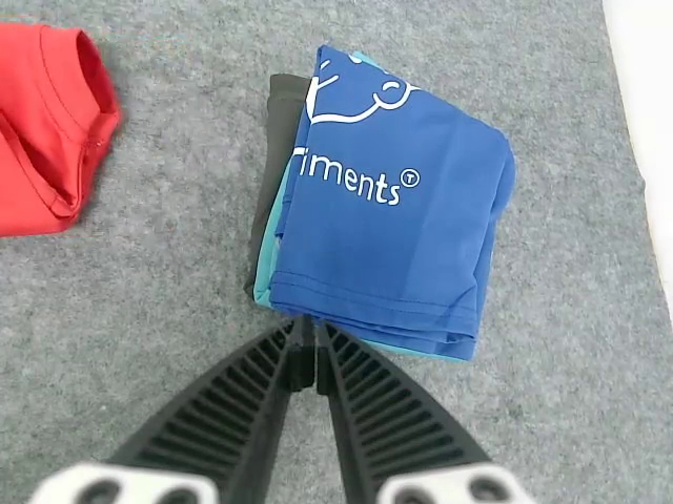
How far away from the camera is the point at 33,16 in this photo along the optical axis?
289 mm

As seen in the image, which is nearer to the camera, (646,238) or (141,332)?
(141,332)

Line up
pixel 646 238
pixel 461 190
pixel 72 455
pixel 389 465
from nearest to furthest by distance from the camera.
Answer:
1. pixel 389 465
2. pixel 72 455
3. pixel 461 190
4. pixel 646 238

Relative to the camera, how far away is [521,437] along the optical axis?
0.359m

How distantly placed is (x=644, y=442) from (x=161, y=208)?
428 millimetres

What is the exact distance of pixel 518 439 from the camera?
358mm

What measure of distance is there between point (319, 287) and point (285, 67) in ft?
0.578

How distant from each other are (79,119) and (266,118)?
118mm

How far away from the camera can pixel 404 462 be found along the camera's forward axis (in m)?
0.083

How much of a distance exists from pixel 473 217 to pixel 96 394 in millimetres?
243

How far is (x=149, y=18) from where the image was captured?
31.8cm

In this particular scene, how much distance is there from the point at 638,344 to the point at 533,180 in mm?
176

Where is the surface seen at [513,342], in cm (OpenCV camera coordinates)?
(13.2, 7.1, 37.5)

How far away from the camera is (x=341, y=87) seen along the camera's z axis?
289 millimetres

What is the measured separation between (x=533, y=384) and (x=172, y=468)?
0.351 m

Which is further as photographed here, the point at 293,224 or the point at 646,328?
the point at 646,328

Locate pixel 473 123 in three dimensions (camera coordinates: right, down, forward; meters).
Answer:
(0.085, -0.086, 0.316)

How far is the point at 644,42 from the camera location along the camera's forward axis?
19.41 inches

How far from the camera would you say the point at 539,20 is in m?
0.473

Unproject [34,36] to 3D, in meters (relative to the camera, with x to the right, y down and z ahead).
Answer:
(-0.166, -0.116, 0.251)

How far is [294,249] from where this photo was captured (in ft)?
0.880

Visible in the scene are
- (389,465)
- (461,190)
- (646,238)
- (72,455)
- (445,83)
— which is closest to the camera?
(389,465)

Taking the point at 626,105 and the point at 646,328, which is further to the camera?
the point at 626,105
